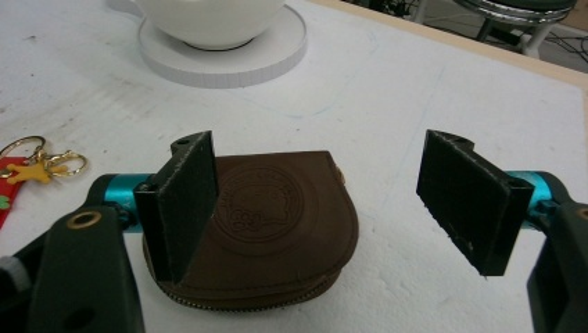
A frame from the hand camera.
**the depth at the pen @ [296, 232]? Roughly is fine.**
pen not visible

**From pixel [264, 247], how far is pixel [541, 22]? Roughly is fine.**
1.01 meters

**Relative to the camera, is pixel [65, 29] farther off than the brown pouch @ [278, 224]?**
yes

